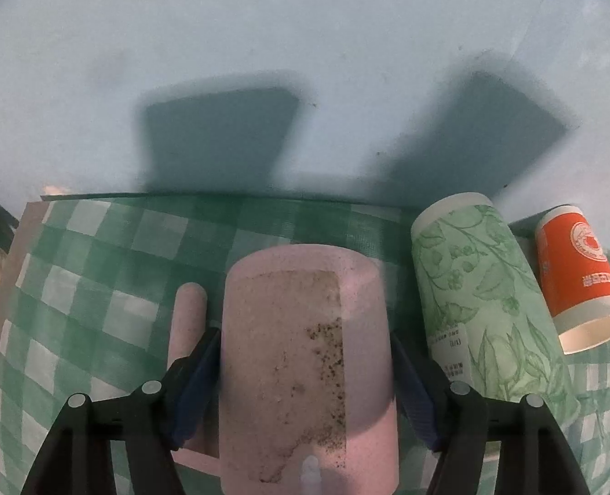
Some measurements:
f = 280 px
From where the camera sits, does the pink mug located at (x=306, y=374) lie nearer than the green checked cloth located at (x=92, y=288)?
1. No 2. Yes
2.

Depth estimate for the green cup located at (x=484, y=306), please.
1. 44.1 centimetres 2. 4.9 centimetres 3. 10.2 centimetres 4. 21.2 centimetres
3.

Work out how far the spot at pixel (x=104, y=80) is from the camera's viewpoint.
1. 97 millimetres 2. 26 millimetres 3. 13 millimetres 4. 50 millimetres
1.

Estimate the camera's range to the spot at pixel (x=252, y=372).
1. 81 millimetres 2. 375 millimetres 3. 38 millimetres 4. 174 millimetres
1.

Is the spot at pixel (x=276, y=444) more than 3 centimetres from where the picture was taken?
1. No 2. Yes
2.

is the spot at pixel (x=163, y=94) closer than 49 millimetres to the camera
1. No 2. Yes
1.

